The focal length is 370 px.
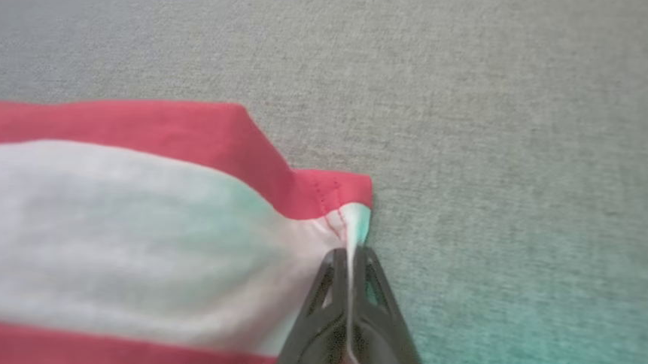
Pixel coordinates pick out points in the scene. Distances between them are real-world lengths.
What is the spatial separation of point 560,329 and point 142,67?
7.86 inches

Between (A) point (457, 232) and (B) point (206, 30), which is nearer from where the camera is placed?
(A) point (457, 232)

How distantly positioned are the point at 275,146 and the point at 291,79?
3.7 cm

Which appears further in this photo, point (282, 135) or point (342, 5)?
point (342, 5)

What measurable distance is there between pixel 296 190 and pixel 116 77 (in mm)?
124

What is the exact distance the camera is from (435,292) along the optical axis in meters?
0.095

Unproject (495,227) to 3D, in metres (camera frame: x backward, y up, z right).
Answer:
(-0.102, -0.013, 0.049)

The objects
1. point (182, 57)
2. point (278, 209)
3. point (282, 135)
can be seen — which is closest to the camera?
point (278, 209)

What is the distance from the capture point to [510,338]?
8.5 cm

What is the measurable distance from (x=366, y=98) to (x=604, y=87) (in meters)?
0.083

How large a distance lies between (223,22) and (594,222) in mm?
187

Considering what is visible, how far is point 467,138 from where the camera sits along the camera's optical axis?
12.3cm

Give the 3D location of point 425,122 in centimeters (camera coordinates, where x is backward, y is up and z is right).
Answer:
(-13.1, 2.1, 3.5)

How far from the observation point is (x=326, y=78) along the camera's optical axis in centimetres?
15.5

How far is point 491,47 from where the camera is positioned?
151 millimetres

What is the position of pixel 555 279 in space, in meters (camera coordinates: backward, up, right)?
(-0.091, -0.025, 0.060)

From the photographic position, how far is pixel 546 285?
90mm

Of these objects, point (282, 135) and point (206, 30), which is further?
point (206, 30)

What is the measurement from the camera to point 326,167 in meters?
0.127

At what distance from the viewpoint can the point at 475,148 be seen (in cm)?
12.0

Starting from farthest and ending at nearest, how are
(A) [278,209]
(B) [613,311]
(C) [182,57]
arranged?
(C) [182,57]
(A) [278,209]
(B) [613,311]

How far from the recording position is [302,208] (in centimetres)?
11.6
